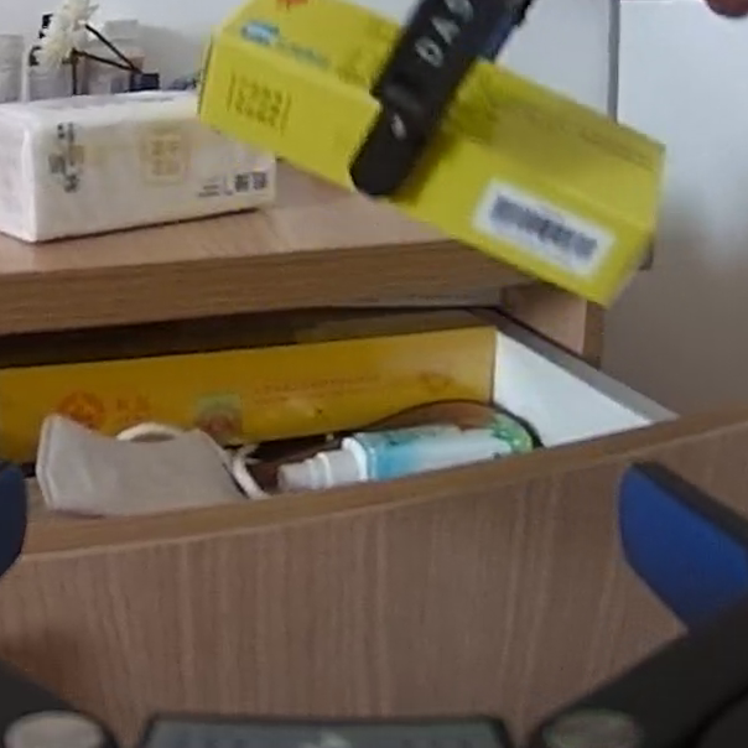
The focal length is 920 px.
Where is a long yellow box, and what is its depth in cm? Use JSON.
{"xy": [240, 390], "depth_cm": 44.5}
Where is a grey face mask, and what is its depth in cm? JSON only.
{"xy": [141, 465], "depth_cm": 37.7}
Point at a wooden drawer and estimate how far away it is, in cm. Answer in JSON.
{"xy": [463, 545], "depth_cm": 24.1}
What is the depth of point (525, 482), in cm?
24.4
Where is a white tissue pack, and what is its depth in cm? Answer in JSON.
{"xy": [117, 167], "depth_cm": 40.2}
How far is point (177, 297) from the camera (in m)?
0.37
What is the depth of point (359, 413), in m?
0.48
